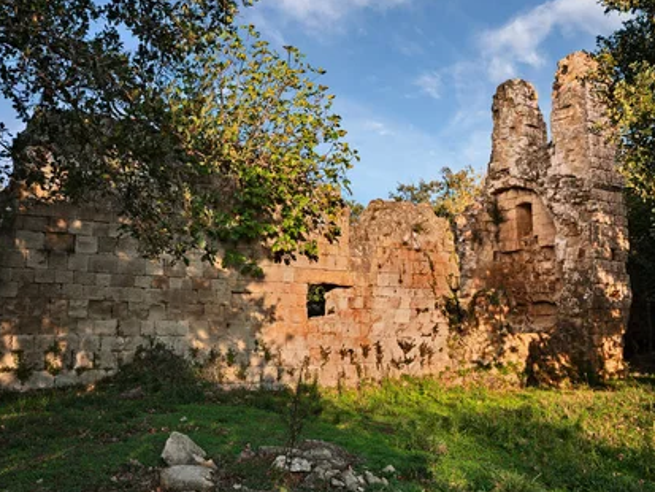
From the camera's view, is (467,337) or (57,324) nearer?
(57,324)

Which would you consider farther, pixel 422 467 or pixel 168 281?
pixel 168 281

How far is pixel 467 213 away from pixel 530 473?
10.9m

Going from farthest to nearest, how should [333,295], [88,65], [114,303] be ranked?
[333,295] > [114,303] > [88,65]

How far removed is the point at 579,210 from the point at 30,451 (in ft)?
45.5

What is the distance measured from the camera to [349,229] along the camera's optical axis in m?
14.4

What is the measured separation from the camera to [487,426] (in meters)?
9.85

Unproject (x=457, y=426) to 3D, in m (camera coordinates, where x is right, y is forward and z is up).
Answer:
(2.03, 9.95, -2.82)

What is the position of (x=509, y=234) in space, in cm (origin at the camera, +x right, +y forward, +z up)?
(503, 1752, 33)

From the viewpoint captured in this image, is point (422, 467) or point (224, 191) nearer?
point (422, 467)

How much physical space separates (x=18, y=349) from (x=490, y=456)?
772 centimetres

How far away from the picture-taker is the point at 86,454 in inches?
260

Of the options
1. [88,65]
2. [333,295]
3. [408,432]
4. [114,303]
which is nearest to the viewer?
[88,65]

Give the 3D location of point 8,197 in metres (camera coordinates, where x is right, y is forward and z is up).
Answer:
(-5.17, 9.94, 0.78)

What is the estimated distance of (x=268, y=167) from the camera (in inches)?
510

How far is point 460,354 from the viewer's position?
15.6 meters

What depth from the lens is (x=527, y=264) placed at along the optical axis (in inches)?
676

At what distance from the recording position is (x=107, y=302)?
11.4 meters

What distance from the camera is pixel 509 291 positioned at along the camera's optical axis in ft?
55.8

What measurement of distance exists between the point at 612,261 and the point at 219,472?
44.6 ft

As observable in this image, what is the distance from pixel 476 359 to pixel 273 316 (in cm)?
567

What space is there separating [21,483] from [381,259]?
32.9ft

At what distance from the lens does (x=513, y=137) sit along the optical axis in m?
17.4
